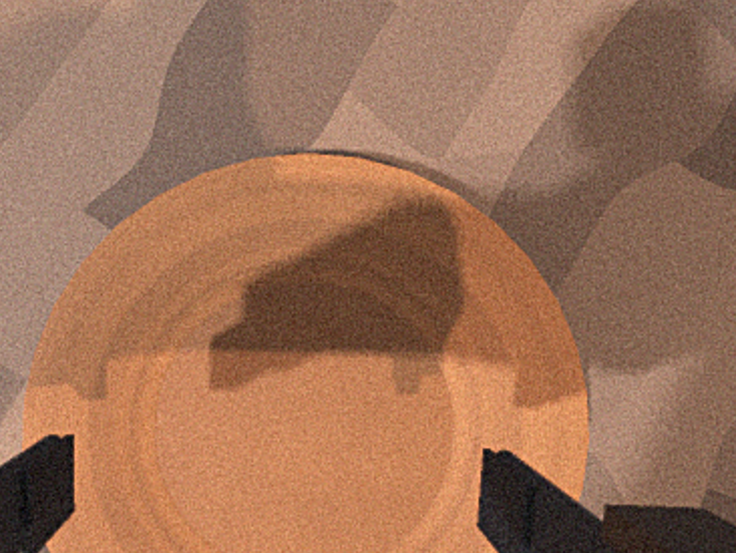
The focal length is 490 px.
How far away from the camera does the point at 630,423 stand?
21.2cm

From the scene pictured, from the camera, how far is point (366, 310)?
18.7 centimetres

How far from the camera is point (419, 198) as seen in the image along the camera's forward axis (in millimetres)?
178

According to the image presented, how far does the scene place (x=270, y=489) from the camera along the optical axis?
177 mm

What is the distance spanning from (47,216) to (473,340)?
16.6 centimetres

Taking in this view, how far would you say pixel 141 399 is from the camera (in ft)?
0.544

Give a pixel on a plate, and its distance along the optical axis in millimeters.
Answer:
(302,391), 181 millimeters

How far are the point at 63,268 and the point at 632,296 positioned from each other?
0.723 feet

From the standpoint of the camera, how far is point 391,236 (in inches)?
7.12

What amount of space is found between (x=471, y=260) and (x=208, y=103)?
11.2cm

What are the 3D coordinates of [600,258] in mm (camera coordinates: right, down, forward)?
(86, -5, 211)

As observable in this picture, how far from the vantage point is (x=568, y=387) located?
188mm

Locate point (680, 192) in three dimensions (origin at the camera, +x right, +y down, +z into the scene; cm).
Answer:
(11.6, -3.0, 21.8)

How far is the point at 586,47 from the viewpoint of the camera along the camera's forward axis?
211mm
